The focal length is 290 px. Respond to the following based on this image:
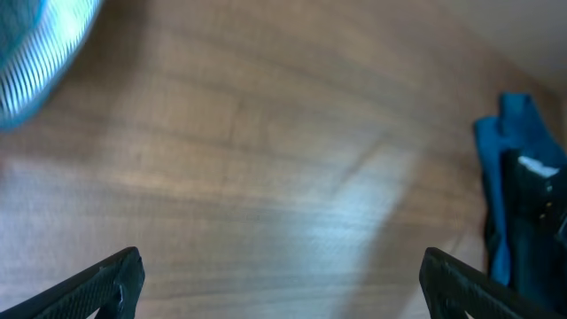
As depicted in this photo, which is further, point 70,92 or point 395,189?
point 395,189

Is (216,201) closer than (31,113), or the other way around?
(31,113)

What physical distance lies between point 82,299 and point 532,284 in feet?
2.230

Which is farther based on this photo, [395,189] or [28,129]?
[395,189]

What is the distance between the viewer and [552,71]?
26.55 inches

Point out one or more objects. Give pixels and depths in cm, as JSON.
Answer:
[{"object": "light striped cloth", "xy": [36, 53], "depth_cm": 14.9}]

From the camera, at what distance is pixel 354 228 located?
34.4cm

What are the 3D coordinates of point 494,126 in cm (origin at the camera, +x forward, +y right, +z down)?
(54.3, 40.1, -6.5)

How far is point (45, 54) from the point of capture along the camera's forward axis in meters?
0.151

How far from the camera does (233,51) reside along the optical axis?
287mm

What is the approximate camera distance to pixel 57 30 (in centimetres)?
15.7

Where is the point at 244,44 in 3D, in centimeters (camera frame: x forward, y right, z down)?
(29.5, -4.1, -11.9)

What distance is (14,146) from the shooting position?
193 mm

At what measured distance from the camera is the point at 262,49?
30.6 cm

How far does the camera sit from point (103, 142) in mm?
220

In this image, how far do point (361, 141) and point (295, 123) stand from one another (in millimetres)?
102

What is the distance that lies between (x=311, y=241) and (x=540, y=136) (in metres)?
0.662

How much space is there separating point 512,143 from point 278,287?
55.2 cm
